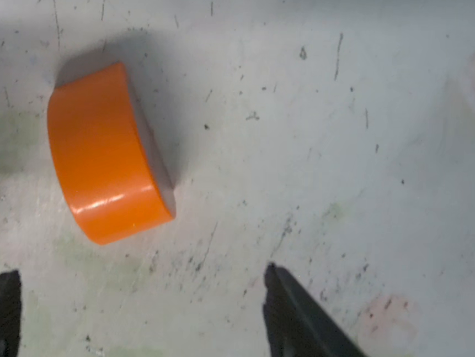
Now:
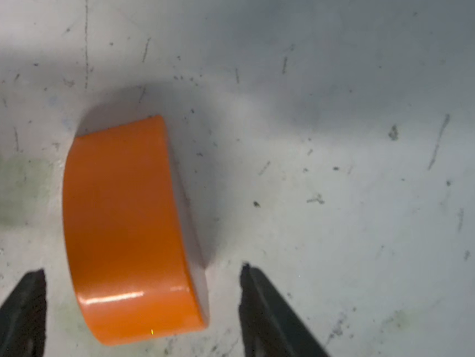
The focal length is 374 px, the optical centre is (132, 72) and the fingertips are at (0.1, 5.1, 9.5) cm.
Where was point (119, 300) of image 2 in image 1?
[104, 204]
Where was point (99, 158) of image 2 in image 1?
[73, 97]
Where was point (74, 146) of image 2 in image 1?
[53, 96]
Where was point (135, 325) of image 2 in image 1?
[120, 222]
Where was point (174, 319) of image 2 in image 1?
[148, 213]
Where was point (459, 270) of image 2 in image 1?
[373, 161]
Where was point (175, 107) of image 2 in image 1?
[132, 53]
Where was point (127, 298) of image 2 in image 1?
[109, 201]
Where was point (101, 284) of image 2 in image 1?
[88, 193]
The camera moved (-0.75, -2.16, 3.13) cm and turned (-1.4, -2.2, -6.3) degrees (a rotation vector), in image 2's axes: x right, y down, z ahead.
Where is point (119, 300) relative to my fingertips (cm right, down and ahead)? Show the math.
In image 1: (104, 204)
Lens distortion: small
With the camera's turn undone = (104, 204) rotated by (1.4, 2.2, 6.3) degrees = (105, 190)
Shift in y = 190 − 300 = -110 px
Pixels from centre = 190 − 72 = 118 px
Depth = (focal length × move down − pixels from centre × move ahead) ÷ shift = (374 × (-2.16) − 118 × 3.13) ÷ (-110) = (-807.84 − 369.34) ÷ (-110) = -1177.18 ÷ (-110) = 10.7 cm
Right of the camera ≈ -0.4 cm
Down from the camera ≈ 6.1 cm
Offset = (right, down, depth) − fingertips = (-0.4, 6.1, 10.7) − (0.1, 5.1, 9.5) = (-0.5, 1.0, 1.2) cm
Between the fingers? maybe
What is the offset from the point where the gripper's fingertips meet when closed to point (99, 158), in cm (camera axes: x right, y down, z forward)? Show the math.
In image 1: (73, 97)
Lens distortion: small
With the camera's turn undone = (73, 97) rotated by (1.4, 2.2, 6.3) degrees = (86, 82)
Shift in y = 82 − 158 = -76 px
Pixels from centre = 82 − 72 = 10 px
Depth = (focal length × move down − pixels from centre × move ahead) ÷ shift = (374 × (-2.16) − 10 × 3.13) ÷ (-76) = (-807.84 − 31.3) ÷ (-76) = -839.14 ÷ (-76) = 11.0 cm
Right of the camera ≈ -1.0 cm
Down from the camera ≈ 2.3 cm
Offset = (right, down, depth) − fingertips = (-1.0, 2.3, 11.0) − (0.1, 5.1, 9.5) = (-1.1, -2.8, 1.5) cm
Between the fingers? no
